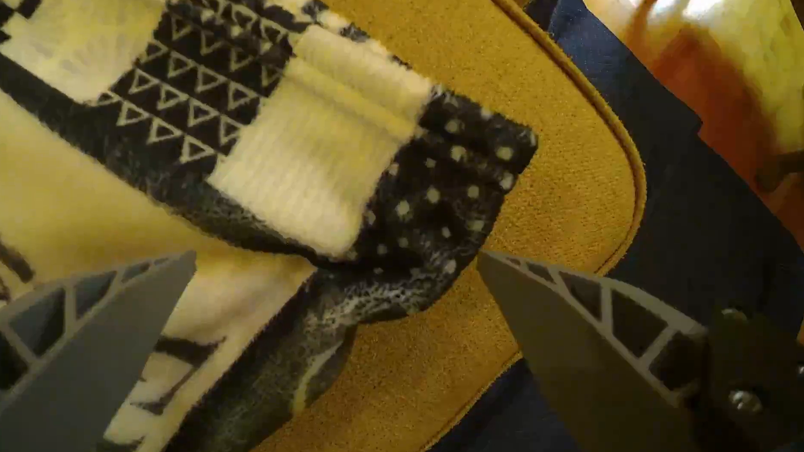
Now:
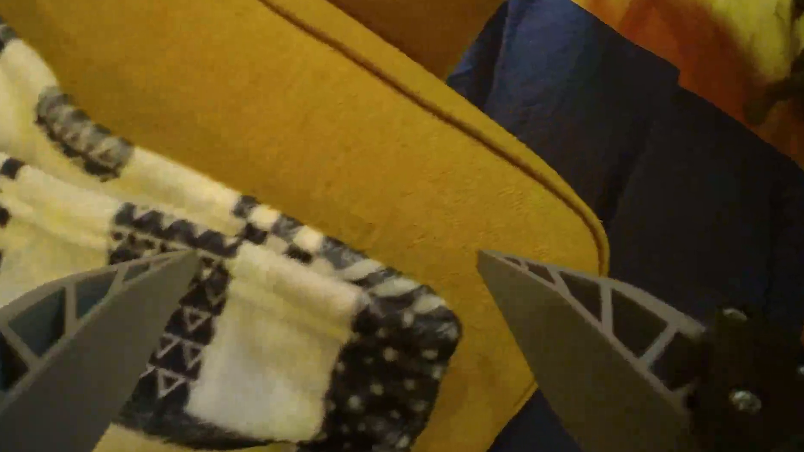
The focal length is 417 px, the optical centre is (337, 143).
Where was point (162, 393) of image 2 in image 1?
[184, 159]
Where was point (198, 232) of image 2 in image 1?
[266, 4]
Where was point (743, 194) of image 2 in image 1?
[740, 257]
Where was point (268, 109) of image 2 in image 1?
out of view
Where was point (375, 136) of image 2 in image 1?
[443, 9]
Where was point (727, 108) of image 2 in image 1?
[740, 170]
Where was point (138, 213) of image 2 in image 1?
out of view
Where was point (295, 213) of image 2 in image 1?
hidden
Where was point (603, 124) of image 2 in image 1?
hidden
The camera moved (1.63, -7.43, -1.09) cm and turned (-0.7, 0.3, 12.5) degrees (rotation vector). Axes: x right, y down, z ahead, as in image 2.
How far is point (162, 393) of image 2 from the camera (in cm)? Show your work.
Same point in image 1: (184, 159)
Lens distortion: too large to triangulate
Depth ≈ 13.6 cm
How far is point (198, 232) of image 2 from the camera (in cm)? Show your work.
Same point in image 1: (266, 4)
Lens distortion: small
Without the rotation = (266, 4) rotated by (0.7, -0.3, -12.5) degrees = (234, 17)
Parallax in y = 17 - 232 = -215 px
Pixels from centre = 17 - 143 = -126 px
Depth = (focal length * move down - pixels from centre * move ahead) / parallax = (417 * (-7.43) - (-126) * (-1.09)) / (-215) = (-3098.31 - 137.34) / (-215) = -3235.65 / (-215) = 15.0 cm
